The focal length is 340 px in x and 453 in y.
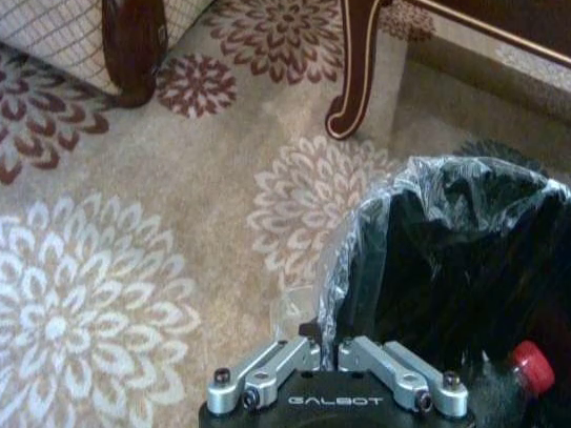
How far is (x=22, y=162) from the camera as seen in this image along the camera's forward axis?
73.3 cm

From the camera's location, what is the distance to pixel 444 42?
1.216 m

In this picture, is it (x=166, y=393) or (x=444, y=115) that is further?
(x=444, y=115)

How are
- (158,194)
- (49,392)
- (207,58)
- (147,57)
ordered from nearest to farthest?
(49,392) → (158,194) → (147,57) → (207,58)

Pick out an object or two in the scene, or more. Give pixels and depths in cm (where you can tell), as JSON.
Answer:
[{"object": "curved table leg", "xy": [362, 58], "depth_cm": 75.4}, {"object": "trash bin", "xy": [492, 268]}, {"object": "red-capped bottle", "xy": [522, 375]}]

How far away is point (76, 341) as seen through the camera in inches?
22.16

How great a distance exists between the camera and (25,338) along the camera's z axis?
0.557 m

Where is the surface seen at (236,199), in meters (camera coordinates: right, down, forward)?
(-0.107, -0.025, 0.753)

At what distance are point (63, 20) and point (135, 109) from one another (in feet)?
0.633

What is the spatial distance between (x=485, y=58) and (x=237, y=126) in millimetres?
957

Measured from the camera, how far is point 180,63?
0.969 metres

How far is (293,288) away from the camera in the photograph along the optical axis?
65.2 cm

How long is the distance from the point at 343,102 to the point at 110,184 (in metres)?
0.544

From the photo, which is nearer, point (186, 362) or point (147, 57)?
point (186, 362)

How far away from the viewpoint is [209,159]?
2.638ft

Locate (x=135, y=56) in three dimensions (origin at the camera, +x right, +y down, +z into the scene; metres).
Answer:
(-0.335, -0.265, 0.780)

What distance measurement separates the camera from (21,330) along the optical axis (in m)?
0.562

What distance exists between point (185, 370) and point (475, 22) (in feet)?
2.355
